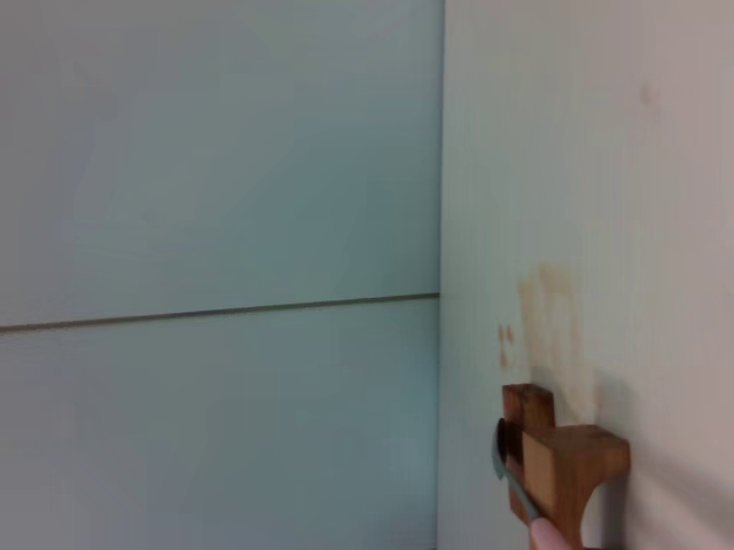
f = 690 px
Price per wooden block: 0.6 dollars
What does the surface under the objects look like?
It is a pale, whitish surface with a few brownish and reddish stains.
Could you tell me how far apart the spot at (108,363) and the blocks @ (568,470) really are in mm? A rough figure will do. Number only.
355
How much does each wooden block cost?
0.6 dollars
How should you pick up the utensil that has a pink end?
Close the gripper gently around its thin shaft and lift it slowly, so that nothing beside it gets knocked over.
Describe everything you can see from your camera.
A pale, stained surface fills the right side, and large blue-grey panels with a dark seam between them fill the left. Near the bottom right are brown wooden blocks, one with a curved cutout, and a slim utensil with a grey-green head and a pink end lies against them.
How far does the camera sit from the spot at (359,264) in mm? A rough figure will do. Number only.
525
